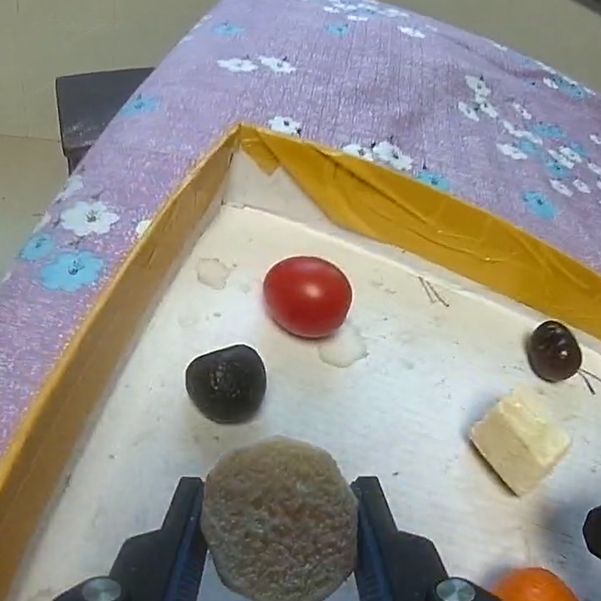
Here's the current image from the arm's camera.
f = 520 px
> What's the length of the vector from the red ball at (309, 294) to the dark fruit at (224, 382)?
1.8 in.
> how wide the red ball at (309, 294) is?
1.2 in.
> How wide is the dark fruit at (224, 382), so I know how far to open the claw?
1.0 in.
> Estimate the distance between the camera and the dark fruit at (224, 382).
6.3 in.
